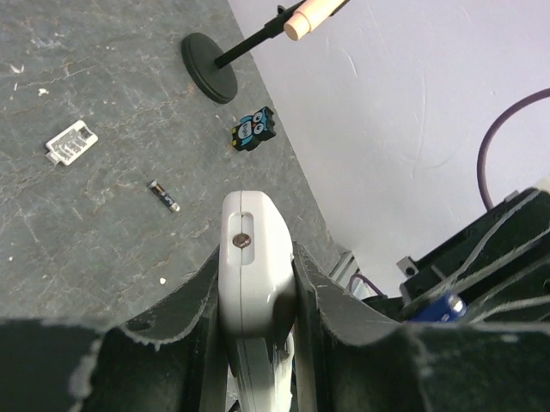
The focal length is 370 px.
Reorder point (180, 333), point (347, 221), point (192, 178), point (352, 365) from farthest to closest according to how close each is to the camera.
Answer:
1. point (347, 221)
2. point (192, 178)
3. point (180, 333)
4. point (352, 365)

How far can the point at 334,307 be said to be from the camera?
0.285 ft

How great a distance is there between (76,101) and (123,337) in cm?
37.3

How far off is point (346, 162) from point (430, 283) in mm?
595

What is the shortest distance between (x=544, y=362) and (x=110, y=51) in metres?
0.473

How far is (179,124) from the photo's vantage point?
473 millimetres

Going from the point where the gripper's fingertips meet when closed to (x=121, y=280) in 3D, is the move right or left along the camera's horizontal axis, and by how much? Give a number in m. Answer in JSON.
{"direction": "left", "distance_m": 0.130}

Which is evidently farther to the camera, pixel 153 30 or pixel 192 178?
pixel 153 30

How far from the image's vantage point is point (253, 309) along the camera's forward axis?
9.4 cm

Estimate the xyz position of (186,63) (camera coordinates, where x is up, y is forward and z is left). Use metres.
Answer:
(0.208, 0.533, 0.128)

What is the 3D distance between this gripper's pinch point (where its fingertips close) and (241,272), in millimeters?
53

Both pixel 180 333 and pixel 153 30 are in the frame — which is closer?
pixel 180 333

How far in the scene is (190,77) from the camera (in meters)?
0.533

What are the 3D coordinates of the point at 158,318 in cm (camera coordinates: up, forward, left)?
(-2.4, 7.9, 2.5)

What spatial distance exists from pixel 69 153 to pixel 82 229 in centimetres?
6.8

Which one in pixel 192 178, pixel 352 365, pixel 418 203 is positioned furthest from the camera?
pixel 418 203

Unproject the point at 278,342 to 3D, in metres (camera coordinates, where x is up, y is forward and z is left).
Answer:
(-0.039, 0.105, -0.001)

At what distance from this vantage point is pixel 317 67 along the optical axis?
776 millimetres

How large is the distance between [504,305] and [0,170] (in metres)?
0.336

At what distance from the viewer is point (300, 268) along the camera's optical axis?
0.116 m

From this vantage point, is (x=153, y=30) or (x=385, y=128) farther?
(x=385, y=128)

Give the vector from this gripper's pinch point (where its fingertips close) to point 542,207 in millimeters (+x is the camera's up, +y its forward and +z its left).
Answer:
(19, 59, -155)

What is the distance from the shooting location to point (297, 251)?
0.448ft

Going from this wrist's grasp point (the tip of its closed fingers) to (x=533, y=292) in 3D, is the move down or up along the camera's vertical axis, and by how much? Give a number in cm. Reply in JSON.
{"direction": "down", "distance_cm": 2.3}

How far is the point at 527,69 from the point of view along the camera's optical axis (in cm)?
64.1

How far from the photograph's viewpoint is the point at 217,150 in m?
0.528

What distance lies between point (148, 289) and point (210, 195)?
0.166m
